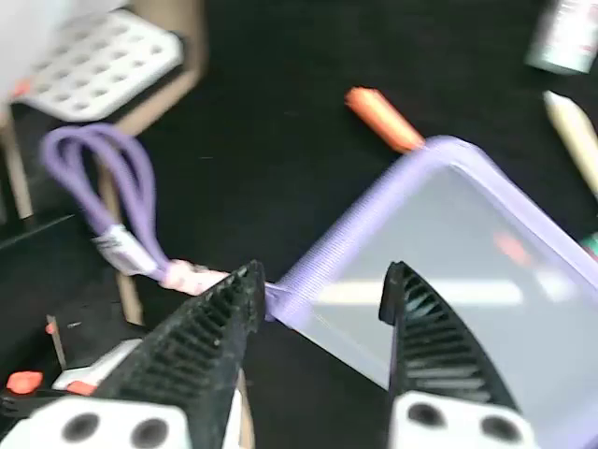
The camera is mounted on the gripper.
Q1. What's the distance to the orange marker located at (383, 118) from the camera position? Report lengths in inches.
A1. Roughly 8.7 inches.

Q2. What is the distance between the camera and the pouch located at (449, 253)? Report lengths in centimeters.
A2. 24.7 centimeters from the camera.

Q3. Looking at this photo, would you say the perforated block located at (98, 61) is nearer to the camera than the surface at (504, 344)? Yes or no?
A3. Yes.

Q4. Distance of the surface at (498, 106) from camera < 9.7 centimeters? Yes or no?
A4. No.

